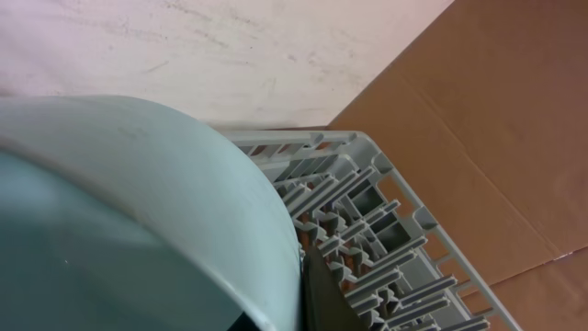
If I'm looking through this camera, how far away is the spot at 533,63 in inches? Just the number.
=> 16.8
Is it the spot at 486,83 or the spot at 277,155 that's farther from the camera?
=> spot at 486,83
closer one? the spot at 235,125 / the spot at 359,302
=> spot at 359,302
Depth to the spot at 375,116, please. Use inches. Just the number.
=> 22.2
